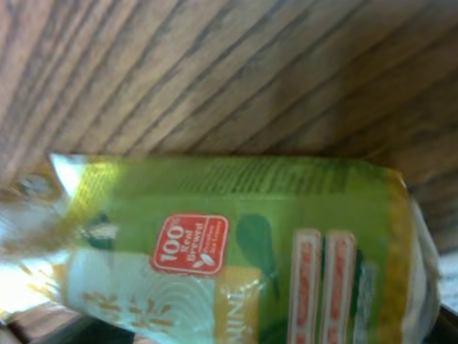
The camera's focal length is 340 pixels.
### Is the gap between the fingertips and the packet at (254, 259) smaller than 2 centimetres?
no

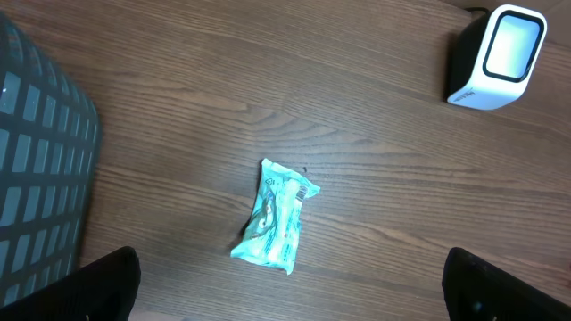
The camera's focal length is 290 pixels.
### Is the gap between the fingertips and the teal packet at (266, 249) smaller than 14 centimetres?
no

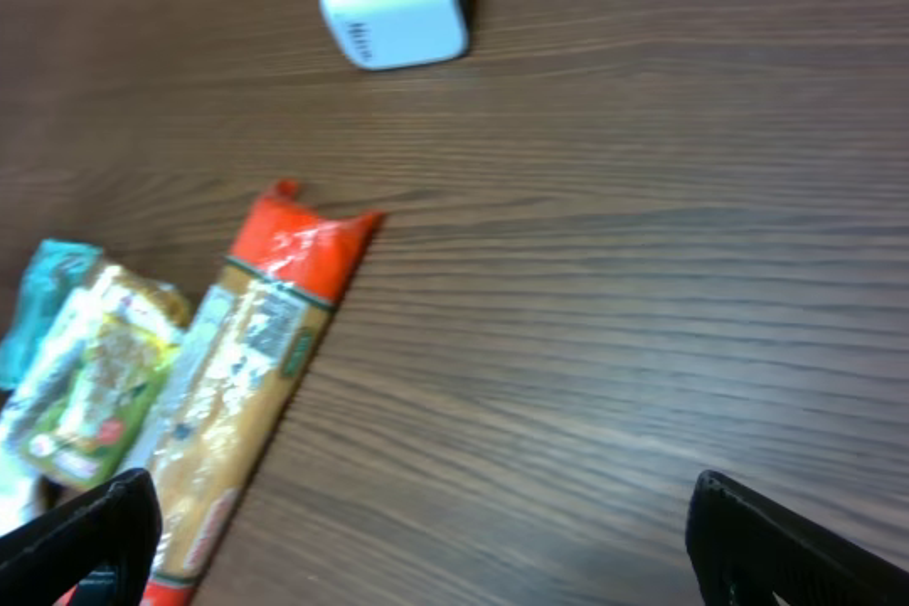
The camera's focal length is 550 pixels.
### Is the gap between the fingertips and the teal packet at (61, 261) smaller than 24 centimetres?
no

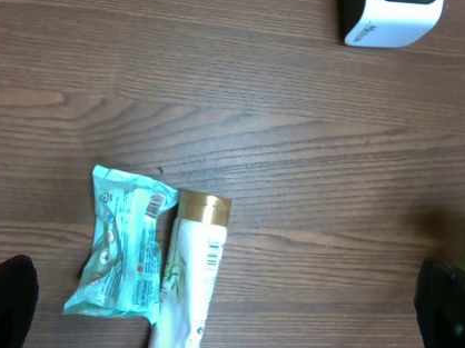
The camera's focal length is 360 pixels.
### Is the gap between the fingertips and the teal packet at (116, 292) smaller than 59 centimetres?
yes

